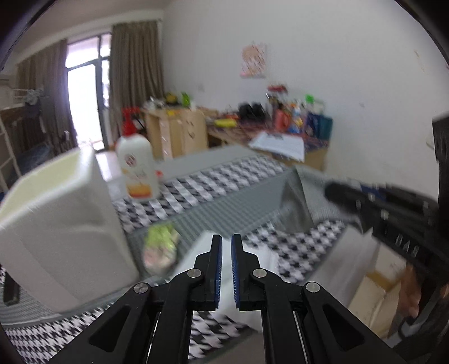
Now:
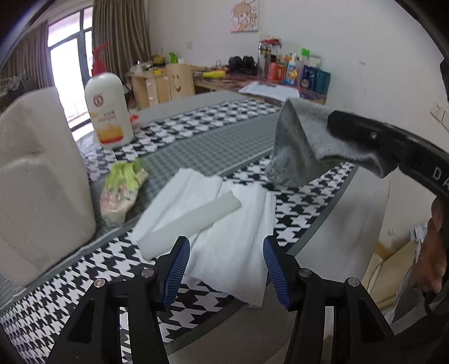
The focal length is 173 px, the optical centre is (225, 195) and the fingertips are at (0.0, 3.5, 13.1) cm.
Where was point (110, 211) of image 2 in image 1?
[154, 265]
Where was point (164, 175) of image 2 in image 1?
[191, 235]
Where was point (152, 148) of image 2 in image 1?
[178, 208]
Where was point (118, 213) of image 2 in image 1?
[161, 268]
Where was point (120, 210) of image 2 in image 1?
[162, 266]
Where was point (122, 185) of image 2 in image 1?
[162, 245]
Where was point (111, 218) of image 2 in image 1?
[154, 271]
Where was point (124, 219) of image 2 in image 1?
[165, 272]
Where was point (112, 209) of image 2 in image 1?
[155, 264]
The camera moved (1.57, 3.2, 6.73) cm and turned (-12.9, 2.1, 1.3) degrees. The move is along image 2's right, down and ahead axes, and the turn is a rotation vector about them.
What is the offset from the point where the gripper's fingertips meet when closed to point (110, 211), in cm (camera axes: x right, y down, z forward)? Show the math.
Match in image 1: (154, 265)
Lens distortion: too large to triangulate
Depth ≈ 14.9 cm
Right of the camera ≈ -11.8 cm
Down from the camera ≈ 1.7 cm
From the fingertips = (right, down, depth) - fingertips = (-11.8, 1.7, 14.9) - (0.0, 3.5, 13.1) = (-11.8, -1.8, 1.8) cm
Would closing now pinch that exact spot? no
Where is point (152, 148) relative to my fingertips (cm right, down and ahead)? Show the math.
Match in image 1: (178, 208)
Lens distortion: too large to triangulate
Depth ≈ 26.8 cm
Right of the camera ≈ -12.5 cm
Down from the camera ≈ -8.0 cm
From the fingertips = (right, down, depth) - fingertips = (-12.5, -8.0, 26.8) - (0.0, 3.5, 13.1) = (-12.5, -11.5, 13.7) cm
Would closing now pinch that exact spot? no
